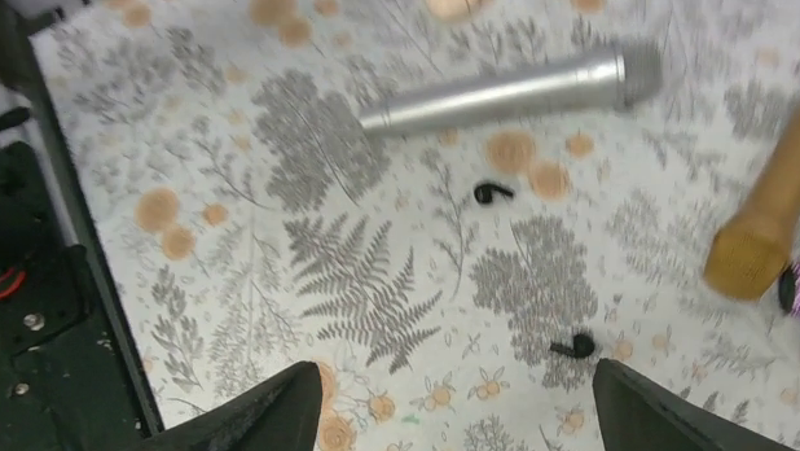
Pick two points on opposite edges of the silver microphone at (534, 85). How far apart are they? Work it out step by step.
Real span ≈ 21.7 cm
Edges: (376, 103), (661, 72)
Span in pixels = √((661 − 376)² + (103 − 72)²) = 287 px
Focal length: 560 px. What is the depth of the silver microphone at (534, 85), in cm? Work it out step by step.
Depth = focal length × real span ÷ span in pixels = 560 × 21.7 ÷ 287 = 42.3 cm
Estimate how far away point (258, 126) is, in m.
0.49
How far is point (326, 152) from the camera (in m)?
0.47
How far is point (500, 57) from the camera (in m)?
0.47
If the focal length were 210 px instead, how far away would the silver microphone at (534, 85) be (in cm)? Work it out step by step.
Depth = focal length × real span ÷ span in pixels = 210 × 21.7 ÷ 287 = 15.9 cm
